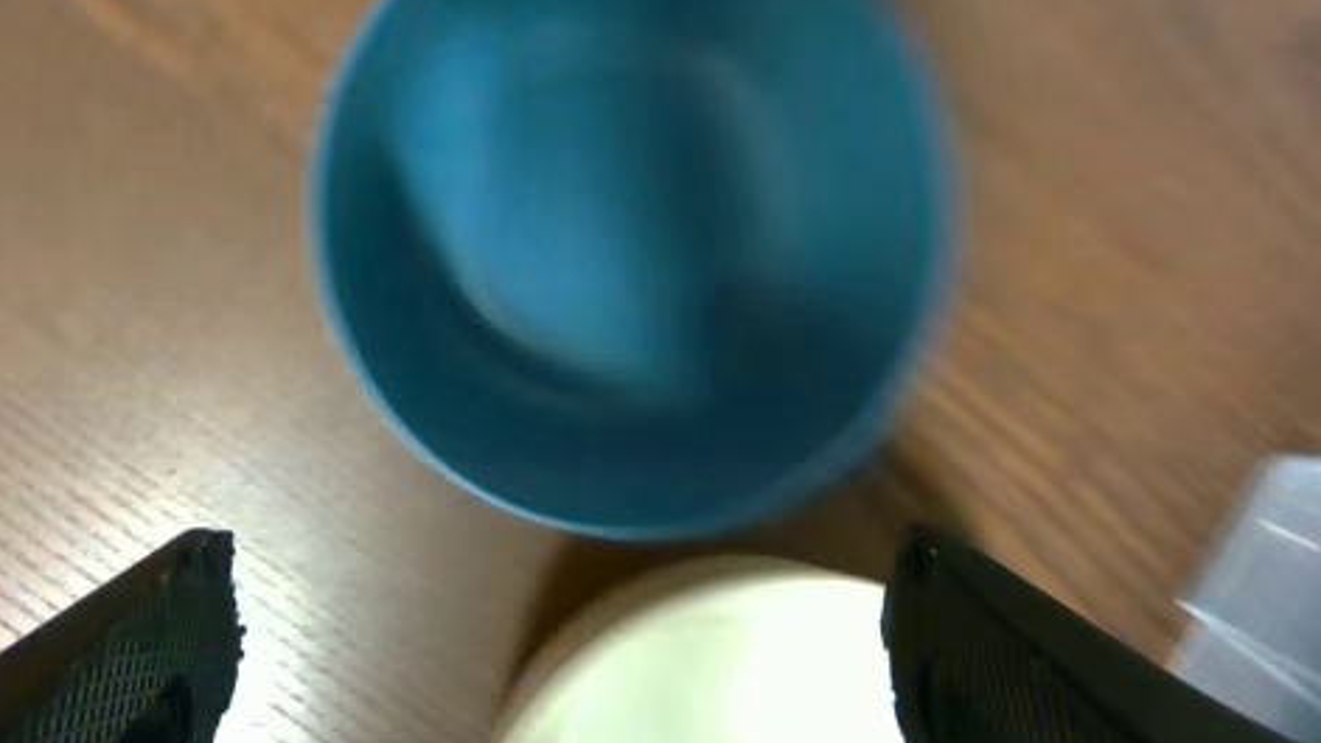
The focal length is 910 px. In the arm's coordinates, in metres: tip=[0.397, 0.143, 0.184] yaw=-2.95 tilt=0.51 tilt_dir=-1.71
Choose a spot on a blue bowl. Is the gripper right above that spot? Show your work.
Blue bowl: at (632, 211)
Where the gripper would land: (433, 380)
Offset right in the picture ≈ 0.065 m
Offset up in the picture ≈ 0.051 m
Picture right, in the arm's axes = (cos(yaw), sin(yaw)) = (cos(-2.95), sin(-2.95)) = (-0.982, -0.190)
Picture up, in the arm's axes = (-sin(yaw), cos(yaw)) = (0.190, -0.982)
Move = offset right × picture right + offset up × picture up = 0.065 × (-0.982, -0.190) + 0.051 × (0.190, -0.982) = (-0.054, -0.062) m
Goal = tip + move = (0.397, 0.143) + (-0.054, -0.062) = (0.343, 0.081) m
Length of the move = √((-0.054)² + (-0.062)²) = 0.082 m
Lined up (within 0.02 m)? 0.082 ≥ 0.02, so no
